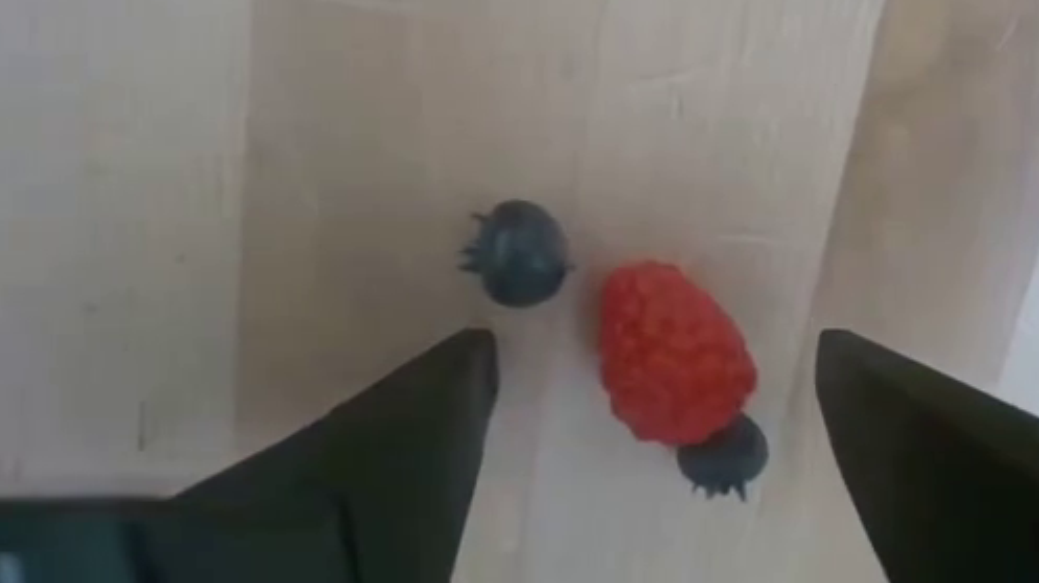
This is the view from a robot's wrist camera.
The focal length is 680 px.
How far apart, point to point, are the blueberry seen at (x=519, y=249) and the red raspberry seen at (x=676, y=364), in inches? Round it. ~1in
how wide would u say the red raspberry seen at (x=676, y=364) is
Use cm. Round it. Somewhere near 3cm.
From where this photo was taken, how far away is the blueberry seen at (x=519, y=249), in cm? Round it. Estimated at 9cm.
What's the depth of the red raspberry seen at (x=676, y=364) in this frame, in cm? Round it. About 10cm from the camera.
